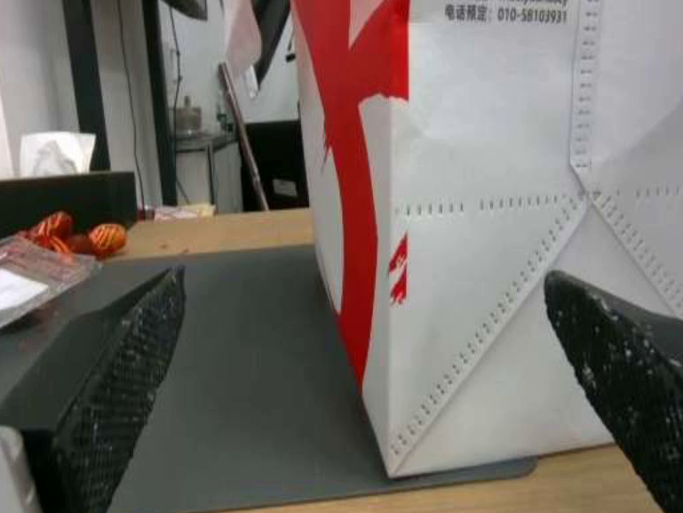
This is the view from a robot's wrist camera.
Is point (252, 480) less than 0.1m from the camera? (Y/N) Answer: N
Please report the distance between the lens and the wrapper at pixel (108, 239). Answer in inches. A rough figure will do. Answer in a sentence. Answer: From the viewpoint of this photo, the wrapper at pixel (108, 239) is 22in away.
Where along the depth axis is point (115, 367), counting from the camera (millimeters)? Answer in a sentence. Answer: Point (115, 367) is at a depth of 88mm.
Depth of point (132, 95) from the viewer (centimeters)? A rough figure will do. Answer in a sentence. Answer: The camera sees point (132, 95) at a depth of 119cm.
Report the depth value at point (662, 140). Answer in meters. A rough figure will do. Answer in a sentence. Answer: Point (662, 140) has a depth from the camera of 0.19m.
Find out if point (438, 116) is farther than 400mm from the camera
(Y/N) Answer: N
